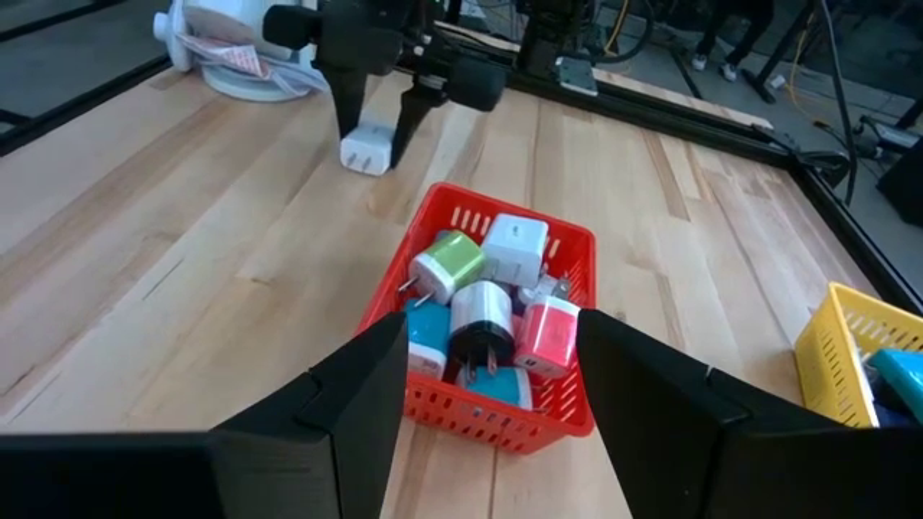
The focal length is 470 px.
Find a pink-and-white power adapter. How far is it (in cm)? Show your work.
Pixel: (545, 339)
Edges: (542, 375), (553, 297)
Span in the image = √((553 − 542)² + (375 − 297)²) = 79 px
True span ≈ 4.1 cm
Distance from the camera = focal length × true span ÷ span in the image = 470 × 4.1 ÷ 79 = 24.4 cm
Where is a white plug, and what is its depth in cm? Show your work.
Pixel: (364, 146)
Edges: (340, 144), (390, 151)
Span in the image = √((390 − 340)² + (151 − 144)²) = 50 px
True span ≈ 4.1 cm
Distance from the camera = focal length × true span ÷ span in the image = 470 × 4.1 ÷ 50 = 38.5 cm
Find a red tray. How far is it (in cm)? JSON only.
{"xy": [443, 405], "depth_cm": 22.4}
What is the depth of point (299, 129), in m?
0.431
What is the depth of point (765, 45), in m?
3.631
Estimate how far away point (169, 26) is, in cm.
42.2
